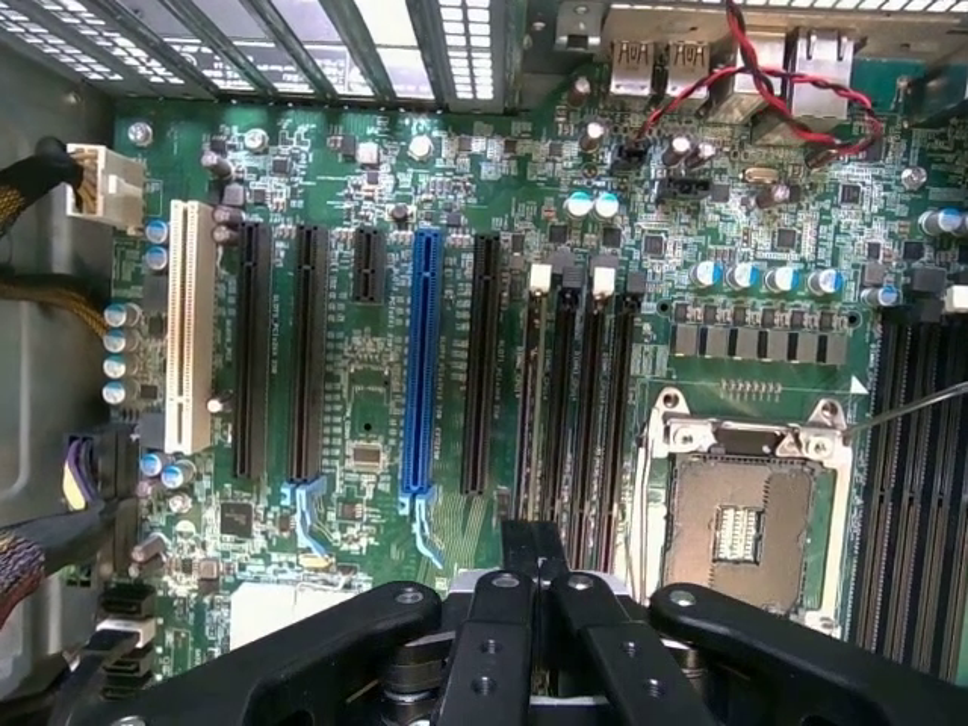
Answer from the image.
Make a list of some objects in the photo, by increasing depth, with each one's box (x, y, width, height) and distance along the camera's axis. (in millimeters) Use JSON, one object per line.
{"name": "cylindrical capacitor", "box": [579, 121, 28, 32], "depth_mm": 194}
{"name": "cylindrical capacitor", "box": [661, 136, 32, 32], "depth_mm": 194}
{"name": "cylindrical capacitor", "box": [918, 207, 45, 29], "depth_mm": 197}
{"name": "black expansion slot", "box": [594, 293, 47, 279], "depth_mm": 198}
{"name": "white PCI slot", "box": [165, 200, 51, 254], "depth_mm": 198}
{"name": "cylindrical capacitor", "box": [200, 151, 34, 27], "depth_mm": 199}
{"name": "cylindrical capacitor", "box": [861, 286, 39, 23], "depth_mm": 199}
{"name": "cylindrical capacitor", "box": [806, 269, 36, 27], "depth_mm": 199}
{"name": "cylindrical capacitor", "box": [764, 266, 35, 27], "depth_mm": 199}
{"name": "cylindrical capacitor", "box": [594, 192, 26, 30], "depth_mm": 199}
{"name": "cylindrical capacitor", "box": [564, 192, 30, 27], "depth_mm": 200}
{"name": "cylindrical capacitor", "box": [724, 263, 35, 27], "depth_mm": 200}
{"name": "cylindrical capacitor", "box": [690, 260, 31, 27], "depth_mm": 201}
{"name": "black expansion slot", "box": [352, 227, 35, 77], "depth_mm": 203}
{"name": "black expansion slot", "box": [461, 233, 40, 262], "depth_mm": 203}
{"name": "black expansion slot", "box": [287, 225, 41, 256], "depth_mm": 204}
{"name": "cylindrical capacitor", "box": [103, 302, 39, 26], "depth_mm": 206}
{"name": "black expansion slot", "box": [233, 224, 41, 254], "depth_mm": 209}
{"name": "cylindrical capacitor", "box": [160, 460, 37, 29], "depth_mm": 210}
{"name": "cylindrical capacitor", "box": [130, 532, 38, 31], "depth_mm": 213}

